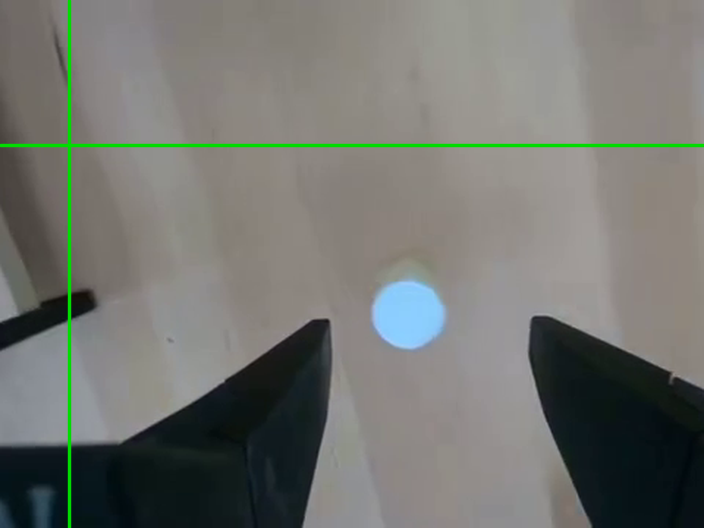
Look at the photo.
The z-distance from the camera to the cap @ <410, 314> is 18 cm.
